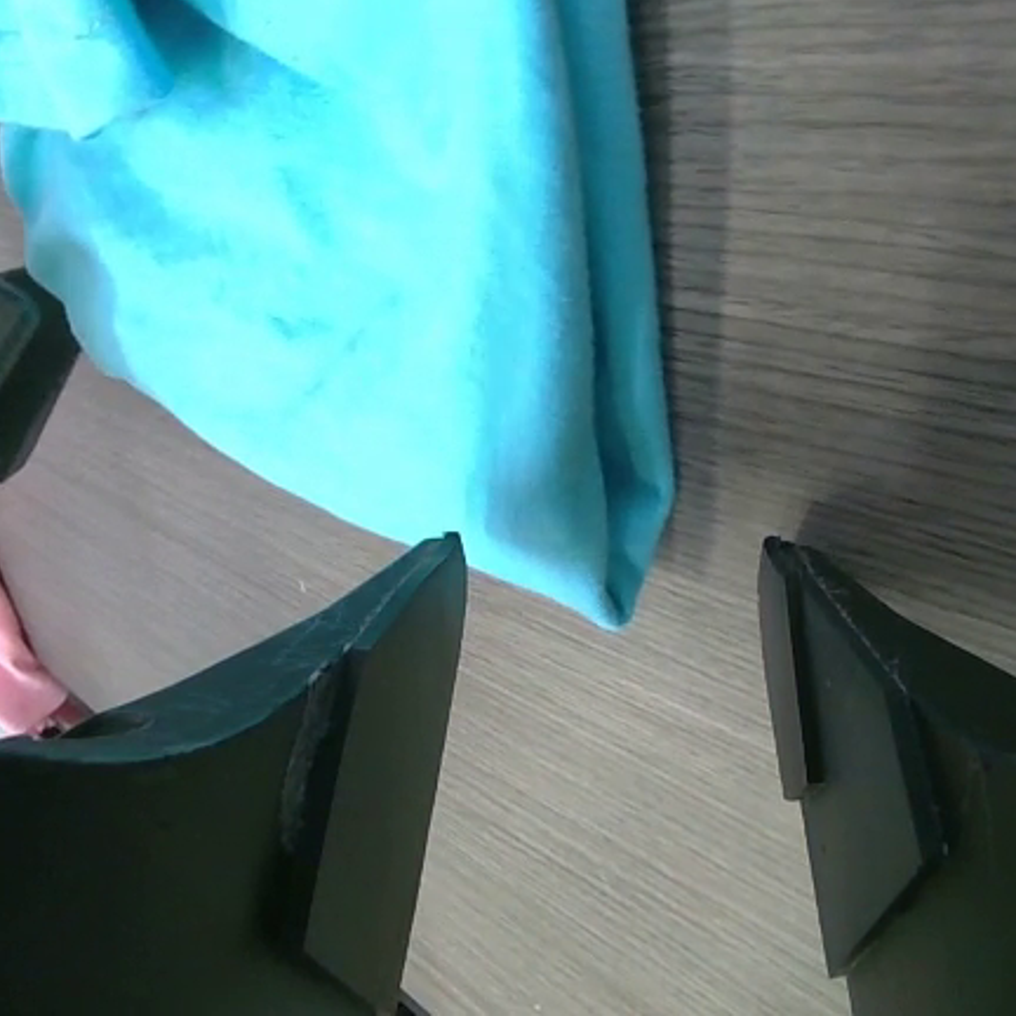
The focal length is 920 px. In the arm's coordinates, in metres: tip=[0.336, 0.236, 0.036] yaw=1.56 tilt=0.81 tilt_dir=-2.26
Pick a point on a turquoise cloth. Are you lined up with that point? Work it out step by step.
Turquoise cloth: pixel (321, 144)
Spot straight below the gripper: (665, 529)
Gap right in the image ≈ -0.067 m
Gap up in the image ≈ 0.061 m
Image right, in the arm's axes = (cos(yaw), sin(yaw)) = (cos(1.56), sin(1.56)) = (0.011, 1.000)
Image up, in the arm's axes = (-sin(yaw), cos(yaw)) = (-1.000, 0.011)
Move = gap right · image right + gap up · image up = -0.067 · (0.011, 1.000) + 0.061 · (-1.000, 0.011) = (-0.062, -0.066) m
Target = tip + move = (0.336, 0.236) + (-0.062, -0.066) = (0.274, 0.170) m
Length of the move = √((-0.062)² + (-0.066)²) = 0.091 m
Lined up (within 0.02 m)? 0.091 ≥ 0.02, so no
